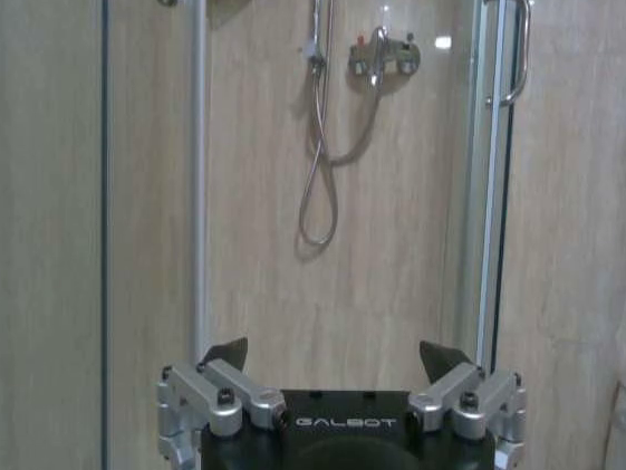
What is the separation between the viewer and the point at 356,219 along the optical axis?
114.5cm

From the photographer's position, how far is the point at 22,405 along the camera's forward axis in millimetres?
685

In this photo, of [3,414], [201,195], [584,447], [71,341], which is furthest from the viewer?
[584,447]

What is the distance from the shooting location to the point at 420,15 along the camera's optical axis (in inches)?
42.66

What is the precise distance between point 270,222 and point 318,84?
368 mm

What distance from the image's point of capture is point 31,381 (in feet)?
2.29

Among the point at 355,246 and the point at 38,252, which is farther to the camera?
the point at 355,246

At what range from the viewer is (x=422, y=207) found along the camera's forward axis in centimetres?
109.8

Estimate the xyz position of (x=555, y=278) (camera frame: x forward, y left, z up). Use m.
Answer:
(1.025, -0.687, -0.092)

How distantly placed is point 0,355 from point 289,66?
0.91 m

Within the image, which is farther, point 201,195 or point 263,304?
point 263,304

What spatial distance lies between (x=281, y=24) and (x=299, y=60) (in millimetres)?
110

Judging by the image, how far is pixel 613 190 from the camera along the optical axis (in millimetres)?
985

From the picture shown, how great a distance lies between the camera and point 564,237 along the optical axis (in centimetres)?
101.6

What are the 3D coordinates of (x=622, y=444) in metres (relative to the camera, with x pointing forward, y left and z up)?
(0.893, -0.759, -0.387)

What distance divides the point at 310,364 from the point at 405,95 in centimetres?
70.5

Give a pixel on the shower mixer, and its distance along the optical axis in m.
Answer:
[384,59], 1.053 m

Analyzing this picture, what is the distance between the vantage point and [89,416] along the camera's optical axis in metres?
0.82
